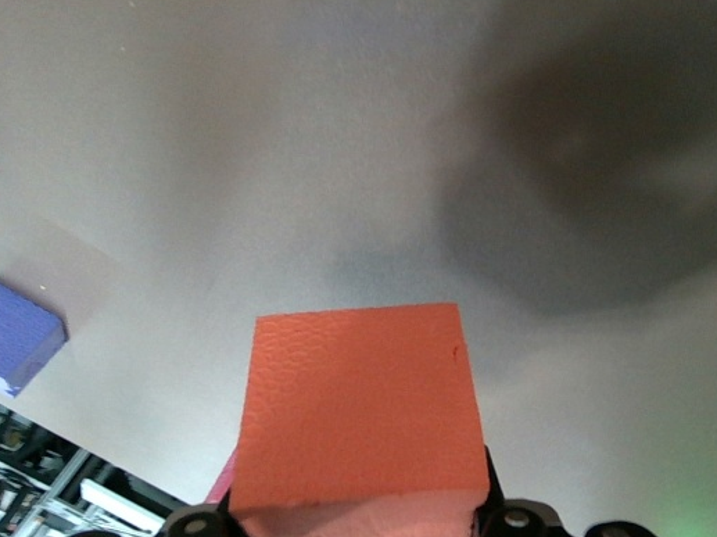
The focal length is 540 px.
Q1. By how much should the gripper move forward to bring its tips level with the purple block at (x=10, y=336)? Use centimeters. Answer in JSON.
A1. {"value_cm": 24.8}

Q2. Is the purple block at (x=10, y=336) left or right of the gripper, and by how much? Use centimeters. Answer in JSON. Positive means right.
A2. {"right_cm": -29.3}

